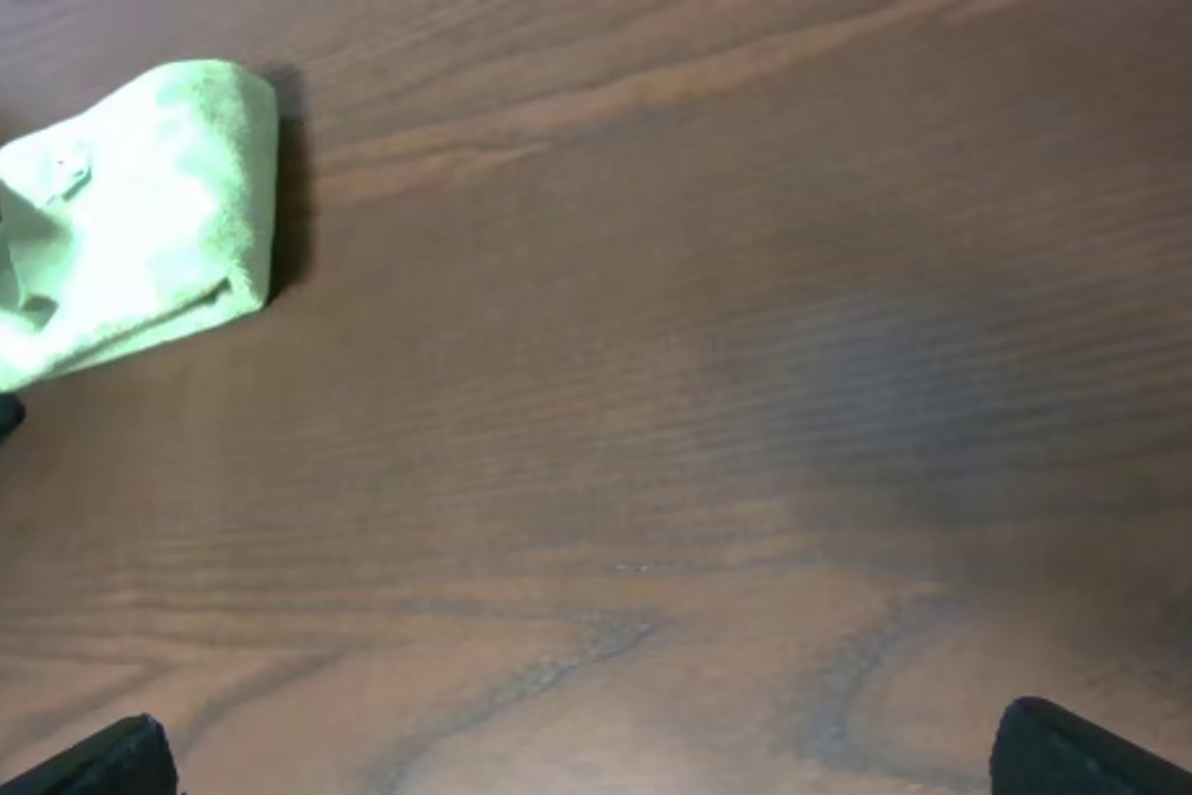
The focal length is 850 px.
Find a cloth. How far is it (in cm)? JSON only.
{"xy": [123, 255], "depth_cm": 34.2}
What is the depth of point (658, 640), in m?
0.249
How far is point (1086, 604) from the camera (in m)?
0.209
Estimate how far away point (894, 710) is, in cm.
21.9
